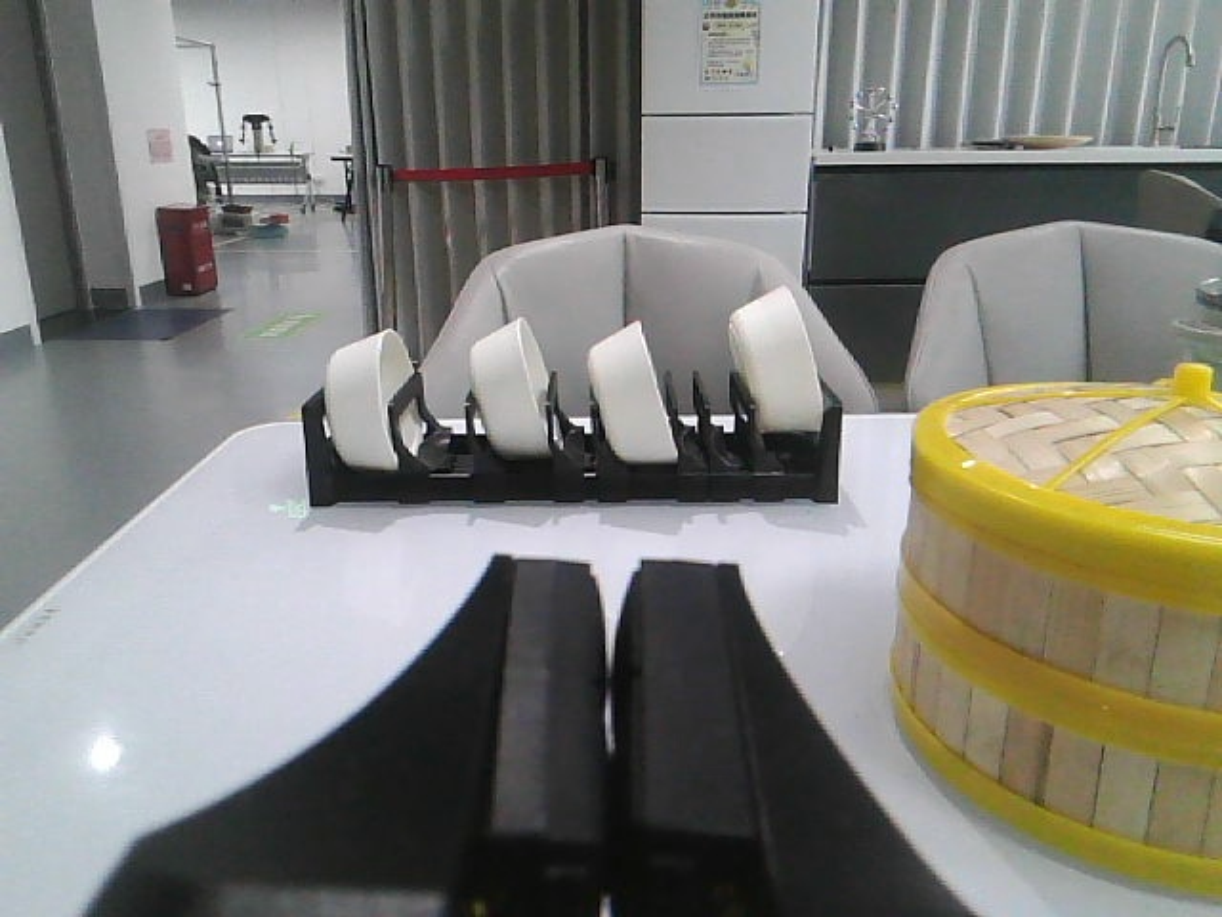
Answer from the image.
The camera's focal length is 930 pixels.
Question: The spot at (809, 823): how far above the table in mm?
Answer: 216mm

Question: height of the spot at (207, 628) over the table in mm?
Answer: 0mm

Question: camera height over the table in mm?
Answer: 275mm

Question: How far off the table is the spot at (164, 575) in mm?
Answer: 0mm

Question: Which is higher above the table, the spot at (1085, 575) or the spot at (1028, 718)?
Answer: The spot at (1085, 575)

